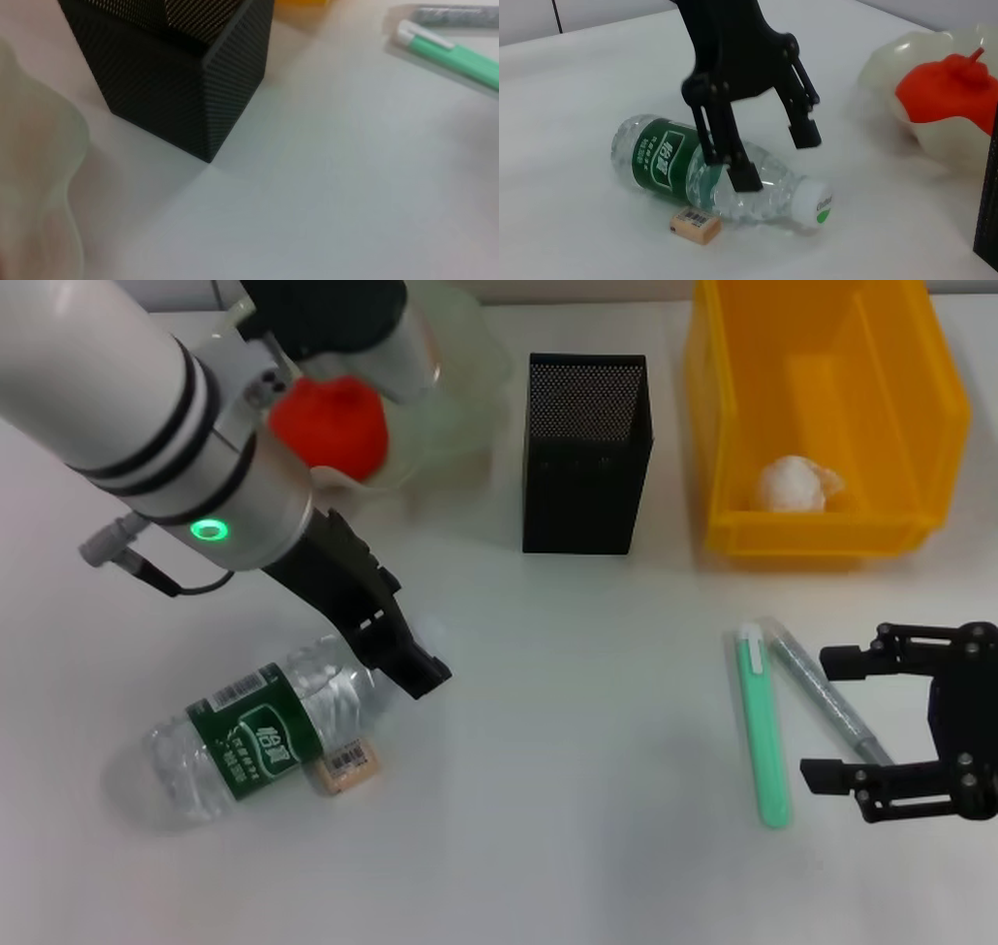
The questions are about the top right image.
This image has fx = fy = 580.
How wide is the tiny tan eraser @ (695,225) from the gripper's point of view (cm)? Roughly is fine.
roughly 2 centimetres
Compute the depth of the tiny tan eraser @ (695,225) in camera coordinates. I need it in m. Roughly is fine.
It's about 0.42 metres away.
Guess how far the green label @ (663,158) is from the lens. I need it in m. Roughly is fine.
Its depth is about 0.44 metres.
